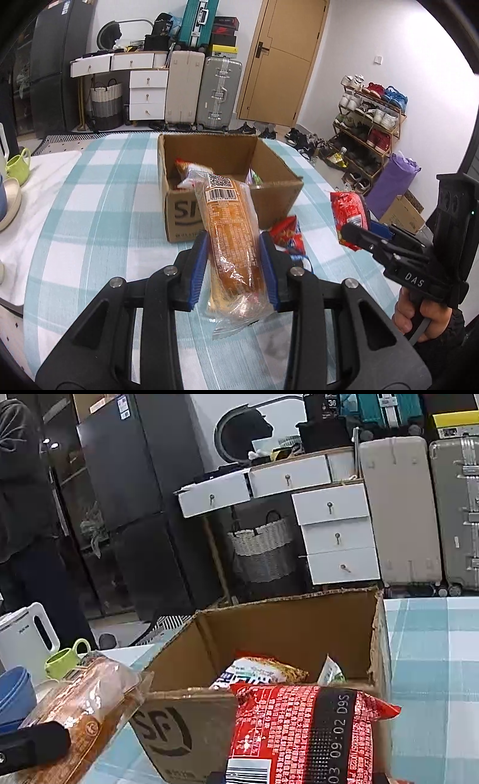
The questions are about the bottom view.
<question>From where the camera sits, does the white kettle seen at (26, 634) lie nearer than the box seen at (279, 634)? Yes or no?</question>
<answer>No.</answer>
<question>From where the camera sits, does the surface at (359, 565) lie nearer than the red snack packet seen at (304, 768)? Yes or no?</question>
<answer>No.</answer>
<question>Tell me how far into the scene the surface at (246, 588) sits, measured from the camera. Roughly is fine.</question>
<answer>Roughly 254 cm from the viewpoint.</answer>
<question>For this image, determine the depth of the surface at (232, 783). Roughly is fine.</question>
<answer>Its depth is about 11 cm.</answer>
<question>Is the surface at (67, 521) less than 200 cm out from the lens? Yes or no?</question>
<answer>No.</answer>
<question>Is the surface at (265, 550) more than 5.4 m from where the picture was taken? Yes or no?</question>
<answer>No.</answer>
